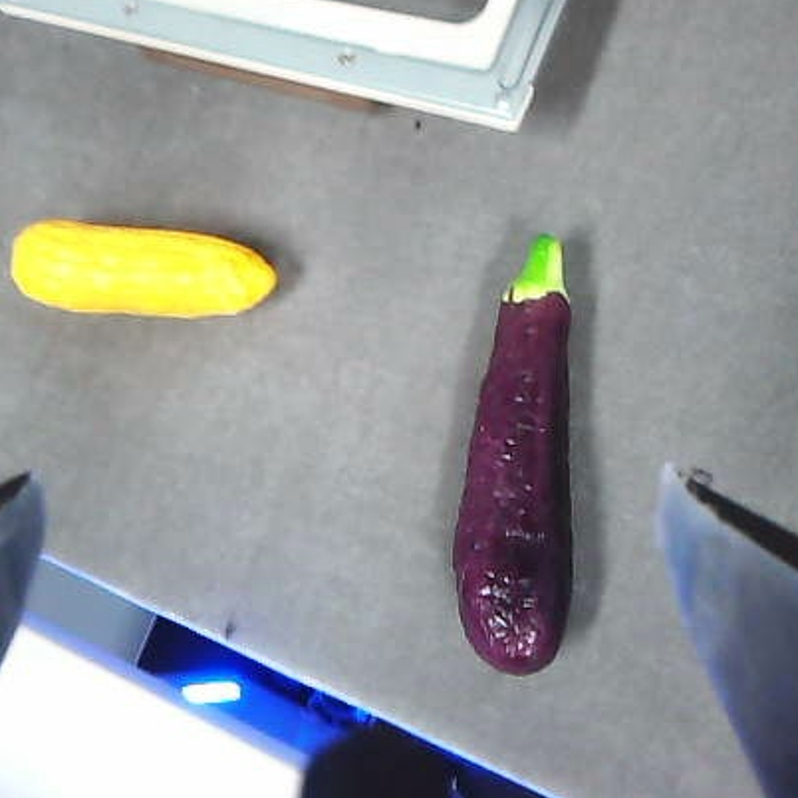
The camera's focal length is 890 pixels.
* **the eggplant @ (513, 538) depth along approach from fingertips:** 16.8 centimeters.
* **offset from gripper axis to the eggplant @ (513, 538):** 5.7 centimeters to the right, 12.5 centimeters down.
